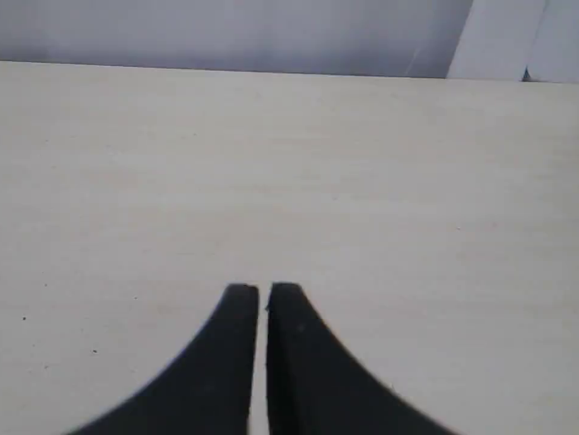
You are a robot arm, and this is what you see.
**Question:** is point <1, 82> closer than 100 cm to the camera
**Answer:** yes

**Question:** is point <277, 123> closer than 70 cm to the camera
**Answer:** yes

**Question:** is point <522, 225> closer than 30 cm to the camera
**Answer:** no

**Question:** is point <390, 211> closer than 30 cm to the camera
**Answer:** no

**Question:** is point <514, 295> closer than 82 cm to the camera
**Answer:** yes

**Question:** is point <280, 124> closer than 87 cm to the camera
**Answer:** yes

